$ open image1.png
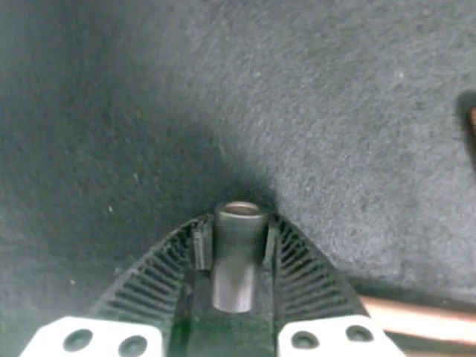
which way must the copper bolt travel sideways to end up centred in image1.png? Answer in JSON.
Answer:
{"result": "left"}
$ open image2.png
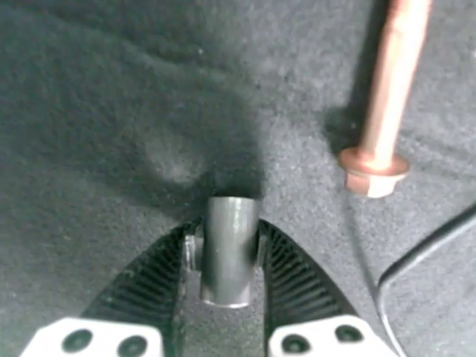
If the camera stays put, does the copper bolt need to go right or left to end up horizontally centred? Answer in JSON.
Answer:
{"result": "left"}
